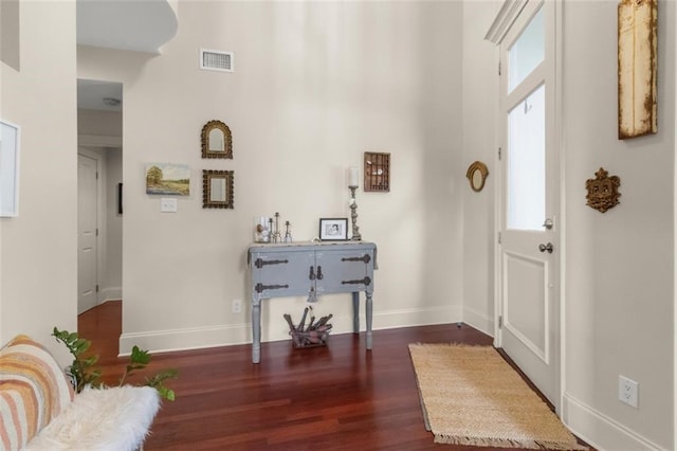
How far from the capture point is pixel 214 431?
5.37 ft

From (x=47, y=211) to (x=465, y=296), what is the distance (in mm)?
3388

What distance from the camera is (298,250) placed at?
8.34 ft

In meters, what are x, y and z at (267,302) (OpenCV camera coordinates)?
(-0.66, 0.71, 2.87)

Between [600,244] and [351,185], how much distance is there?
1.90m

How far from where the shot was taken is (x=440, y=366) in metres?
2.34

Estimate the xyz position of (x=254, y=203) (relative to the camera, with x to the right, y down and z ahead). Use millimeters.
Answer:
(-763, -197, 2822)

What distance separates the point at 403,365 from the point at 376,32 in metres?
3.10

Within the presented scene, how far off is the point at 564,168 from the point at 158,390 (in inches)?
90.7

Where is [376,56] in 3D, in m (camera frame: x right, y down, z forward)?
(0.38, -1.70, 3.13)

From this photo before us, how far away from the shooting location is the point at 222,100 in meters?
2.74

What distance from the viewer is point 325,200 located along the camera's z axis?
300cm

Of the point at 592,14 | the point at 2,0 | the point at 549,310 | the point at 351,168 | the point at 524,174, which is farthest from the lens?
the point at 351,168

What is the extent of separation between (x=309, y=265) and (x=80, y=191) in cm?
327

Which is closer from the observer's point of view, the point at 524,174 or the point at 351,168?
the point at 524,174

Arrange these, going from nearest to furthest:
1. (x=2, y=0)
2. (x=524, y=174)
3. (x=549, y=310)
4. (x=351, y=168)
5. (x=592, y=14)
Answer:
(x=2, y=0) → (x=592, y=14) → (x=549, y=310) → (x=524, y=174) → (x=351, y=168)

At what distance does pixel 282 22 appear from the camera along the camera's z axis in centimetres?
288

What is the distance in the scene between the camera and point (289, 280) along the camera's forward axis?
252 centimetres

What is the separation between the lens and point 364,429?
1.65 meters

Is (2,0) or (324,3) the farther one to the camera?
(324,3)

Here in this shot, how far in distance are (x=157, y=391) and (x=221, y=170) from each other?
6.14 feet

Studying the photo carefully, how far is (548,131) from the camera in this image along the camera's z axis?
6.56 feet

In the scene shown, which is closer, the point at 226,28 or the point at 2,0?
the point at 2,0
